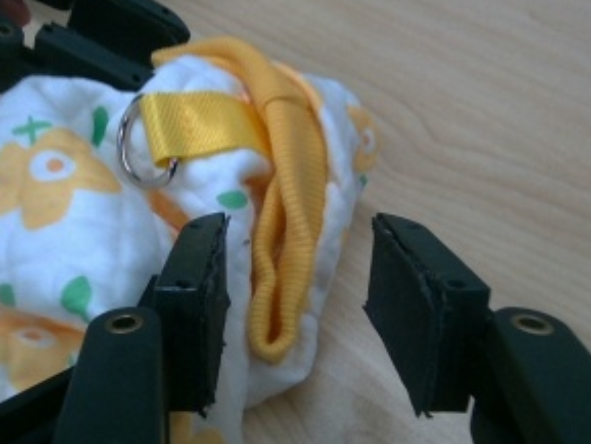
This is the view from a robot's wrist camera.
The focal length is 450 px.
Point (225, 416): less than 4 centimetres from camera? no
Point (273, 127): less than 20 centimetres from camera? yes
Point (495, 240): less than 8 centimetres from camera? no
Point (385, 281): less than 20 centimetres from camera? yes
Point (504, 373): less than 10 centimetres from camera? yes
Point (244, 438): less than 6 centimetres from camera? no
